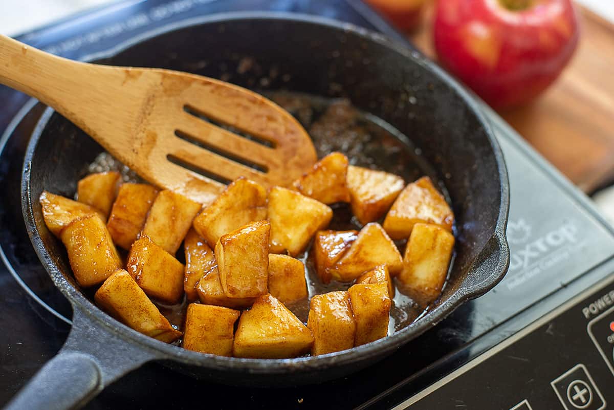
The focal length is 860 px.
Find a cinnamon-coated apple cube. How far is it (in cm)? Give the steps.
Location: (134, 307)
Endpoints: (104, 283), (175, 340)
Size in the image = √((175 - 104)² + (340 - 283)²) = 91 px
Real size ≈ 4.7 cm
Distance = focal length · real size / size in the image = 860 · 4.7 / 91 = 44.4 cm
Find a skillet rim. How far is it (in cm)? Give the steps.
Location: (293, 361)
Endpoints: (36, 247), (507, 196)
Size in the image = √((507 - 36)² + (247 - 196)²) = 474 px
Real size ≈ 22.9 cm
Distance = focal length · real size / size in the image = 860 · 22.9 / 474 = 41.5 cm
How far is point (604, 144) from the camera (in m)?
0.65
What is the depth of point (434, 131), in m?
0.59
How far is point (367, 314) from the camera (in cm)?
45.2
